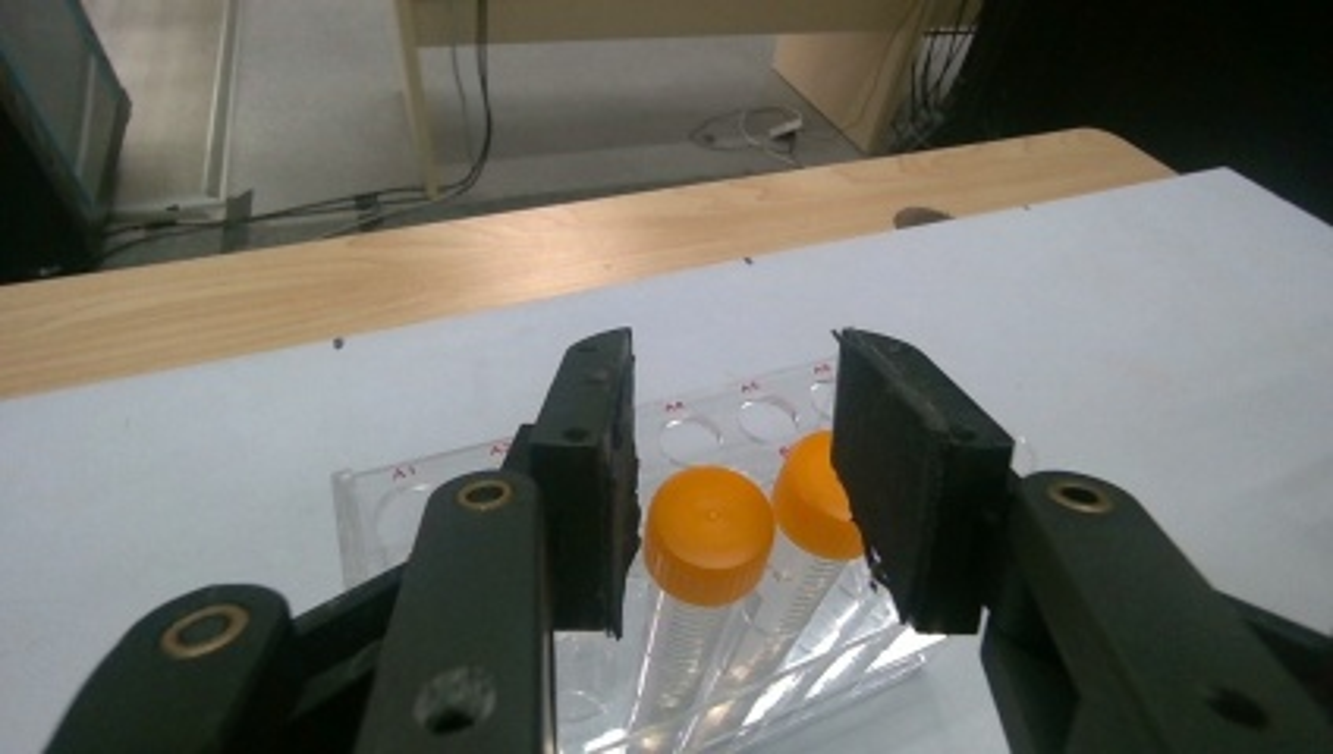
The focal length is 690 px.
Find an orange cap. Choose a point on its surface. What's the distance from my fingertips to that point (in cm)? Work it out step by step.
Where the fingertips would meet: pixel (723, 422), depth ~ 11.4 cm
Orange cap: pixel (708, 513), depth ~ 10.8 cm
Ahead = object depth - fingertip depth = 10.8 - 11.4 = -0.6 cm
Right of the fingertips ~ -0.3 cm
Down from the fingertips ~ 1.4 cm
Straight-line distance = sqrt(ahead**2 + right**2 + down**2) = sqrt((-0.6)**2 + (-0.3)**2 + 1.4**2) = 1.6 cm
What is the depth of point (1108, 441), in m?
0.296
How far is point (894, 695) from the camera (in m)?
0.212
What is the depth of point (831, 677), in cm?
20.3
